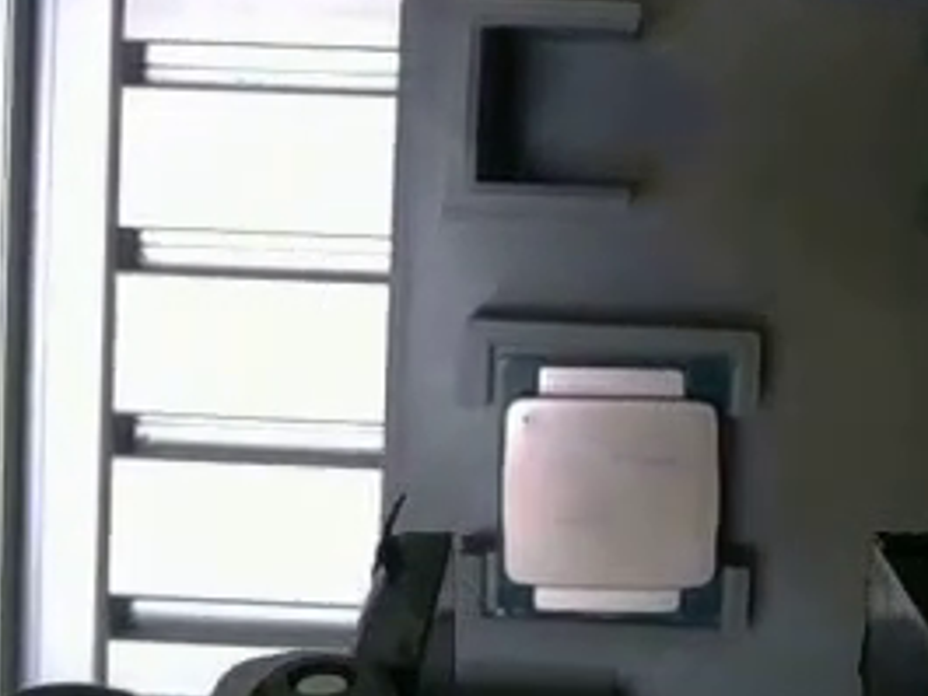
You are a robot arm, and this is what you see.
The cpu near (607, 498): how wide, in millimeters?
Approximately 42 mm.
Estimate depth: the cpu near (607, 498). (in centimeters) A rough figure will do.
Approximately 27 cm.
